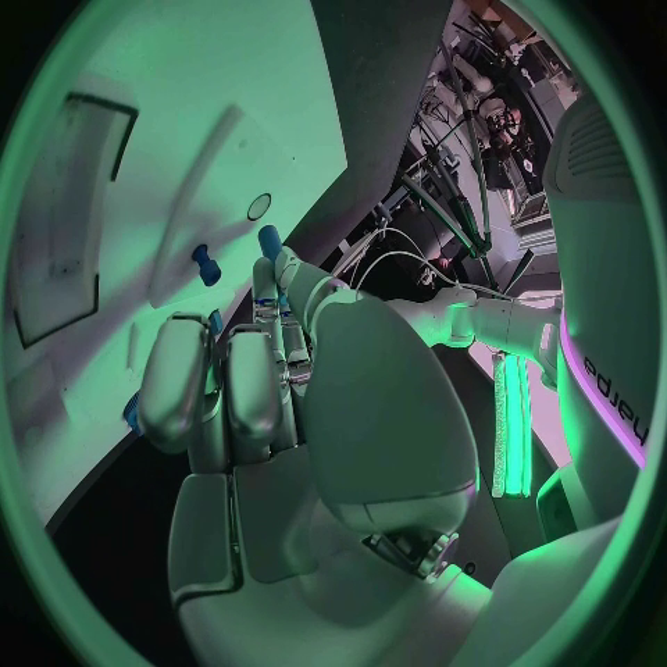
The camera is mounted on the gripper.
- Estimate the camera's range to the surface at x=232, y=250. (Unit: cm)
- around 14.6 centimetres
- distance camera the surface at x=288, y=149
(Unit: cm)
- around 10.7 centimetres
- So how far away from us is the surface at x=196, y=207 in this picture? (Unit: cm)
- around 8.0 centimetres
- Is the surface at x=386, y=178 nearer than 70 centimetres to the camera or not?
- yes
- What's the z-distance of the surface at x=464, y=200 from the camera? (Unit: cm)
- around 45.0 centimetres
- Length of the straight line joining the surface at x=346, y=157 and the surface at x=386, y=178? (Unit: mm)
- around 268 millimetres
